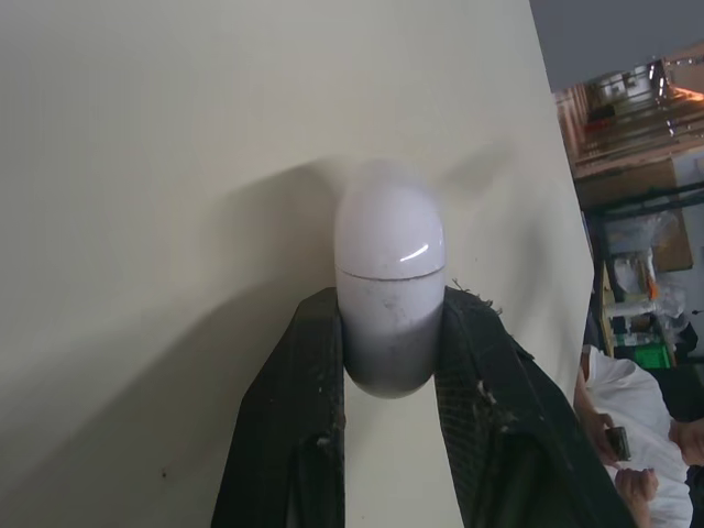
Input: Depth comparison between pixel x=216, y=127 and pixel x=263, y=376: which is farther?
Output: pixel x=216, y=127
Input: Measure the small white glossy earbud case located at x=391, y=265 to pixel x=433, y=304, straight line. Report lengths in metres.
Output: around 0.012 meters
Input: Depth to the small white glossy earbud case located at x=391, y=265, please. Report lengths in metres.
Output: around 0.073 meters
Input: depth from camera for pixel x=116, y=296
Report lengths in metres.
Output: around 0.069 meters
Input: How far away from the viewer does pixel x=284, y=336 sit? Report lengths in metres.
Output: around 0.072 meters
Input: How far is pixel x=417, y=274 from me, looking through this camera? Report lengths in metres.
Output: around 0.074 meters
Input: Depth of pixel x=114, y=418 from the viewer? Report lengths in metres.
Output: around 0.067 meters
